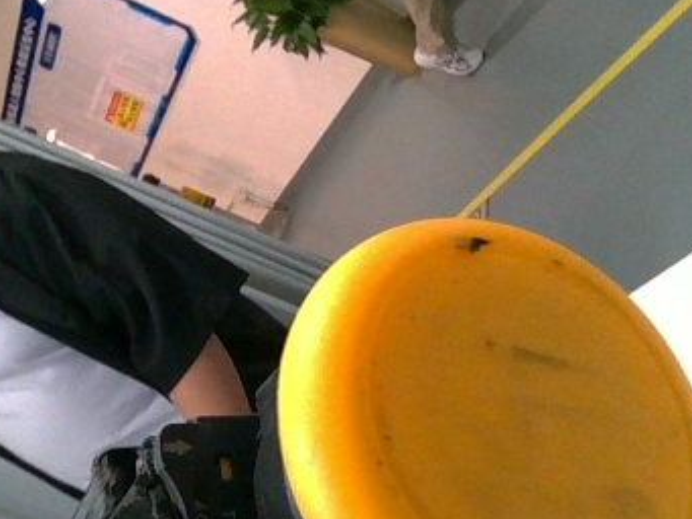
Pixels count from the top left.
[request] What distance separates the spot at pixel (516, 491) from the spot at pixel (130, 290)? Answer in m. Leave out the unit.
[reply] 0.886
[request] How far is the spot at pixel (682, 274) from where the picture was taken? Answer in m. Leave out the unit.
[reply] 0.614
[request] In three-dimensional space, how far apart are the spot at pixel (102, 378) and the spot at pixel (548, 292)? Answer in m. Leave out the unit.
[reply] 1.003
[request] How far away from the viewer does the spot at pixel (82, 430) sit? Answer in m. Leave out the unit.
[reply] 1.019
[request] What depth does the camera see the spot at pixel (548, 292) at? Answer in m. Leave out the unit.
[reply] 0.071
